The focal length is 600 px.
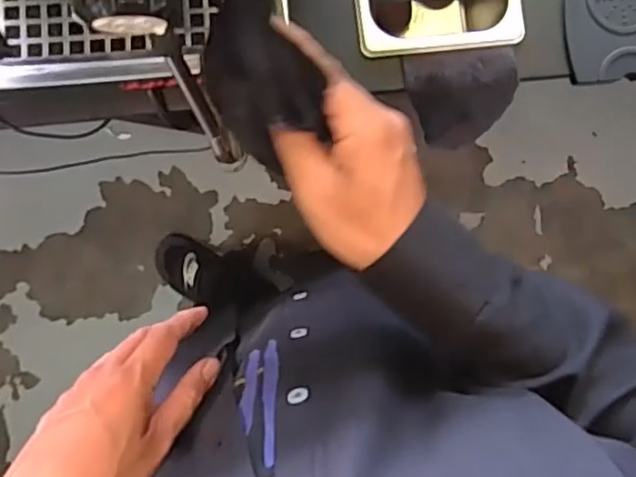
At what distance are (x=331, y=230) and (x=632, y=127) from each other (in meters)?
1.306

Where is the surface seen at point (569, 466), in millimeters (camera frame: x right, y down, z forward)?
(107, 95, 257)

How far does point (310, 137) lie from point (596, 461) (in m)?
0.213

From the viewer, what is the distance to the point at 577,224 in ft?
4.728

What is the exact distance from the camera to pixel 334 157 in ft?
1.103

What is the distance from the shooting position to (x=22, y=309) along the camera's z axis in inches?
63.15

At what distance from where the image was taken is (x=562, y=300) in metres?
0.382

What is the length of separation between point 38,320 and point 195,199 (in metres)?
0.437

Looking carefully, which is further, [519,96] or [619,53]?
[519,96]

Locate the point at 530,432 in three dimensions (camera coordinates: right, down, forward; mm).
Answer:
(102, 91, 288)

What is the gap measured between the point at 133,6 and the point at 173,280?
130.2 centimetres

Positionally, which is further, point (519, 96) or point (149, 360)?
point (519, 96)

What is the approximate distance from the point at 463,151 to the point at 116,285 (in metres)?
0.875

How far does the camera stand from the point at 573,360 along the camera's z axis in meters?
0.360

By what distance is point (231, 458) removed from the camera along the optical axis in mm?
363

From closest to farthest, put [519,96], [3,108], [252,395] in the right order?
[252,395], [3,108], [519,96]

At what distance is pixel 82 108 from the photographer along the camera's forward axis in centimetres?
58.9

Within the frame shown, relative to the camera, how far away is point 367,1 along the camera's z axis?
54.9 cm

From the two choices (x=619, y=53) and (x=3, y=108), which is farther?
(x=3, y=108)

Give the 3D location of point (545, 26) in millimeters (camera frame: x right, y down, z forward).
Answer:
(222, -206, 536)

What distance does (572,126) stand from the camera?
4.523ft

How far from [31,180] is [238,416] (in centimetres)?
134.0

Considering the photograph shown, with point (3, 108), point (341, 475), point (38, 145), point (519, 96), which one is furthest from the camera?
point (38, 145)
